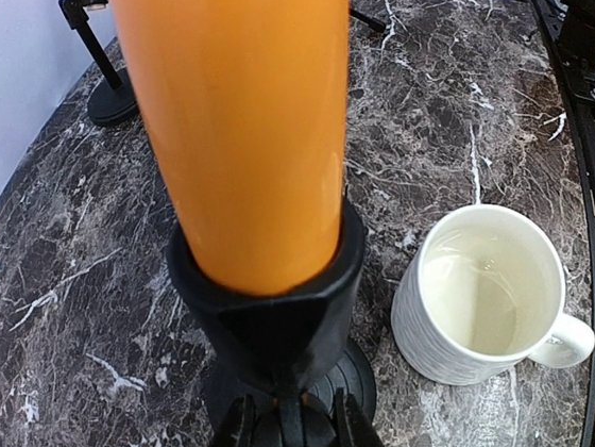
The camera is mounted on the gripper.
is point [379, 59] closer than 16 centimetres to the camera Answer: no
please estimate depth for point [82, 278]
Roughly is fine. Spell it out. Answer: thirty-one centimetres
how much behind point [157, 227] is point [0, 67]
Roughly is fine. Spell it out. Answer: five centimetres
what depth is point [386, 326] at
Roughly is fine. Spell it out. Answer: twenty-five centimetres
